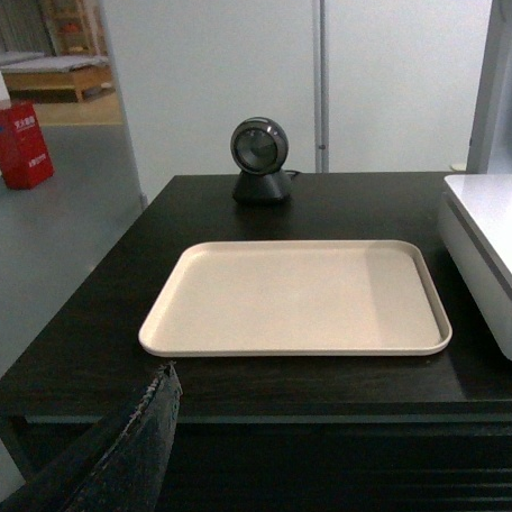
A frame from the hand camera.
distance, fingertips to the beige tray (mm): 407
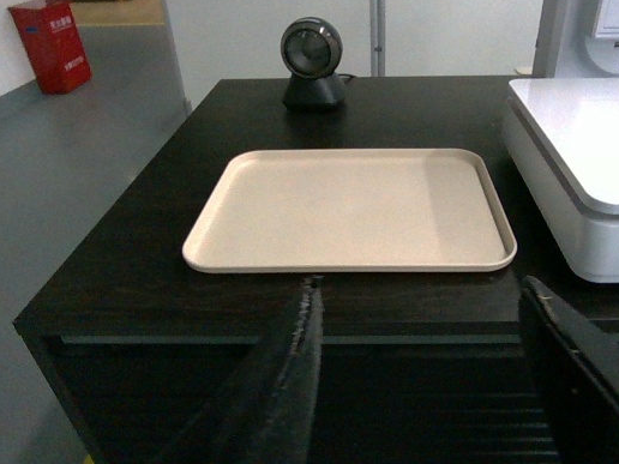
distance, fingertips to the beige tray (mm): 406
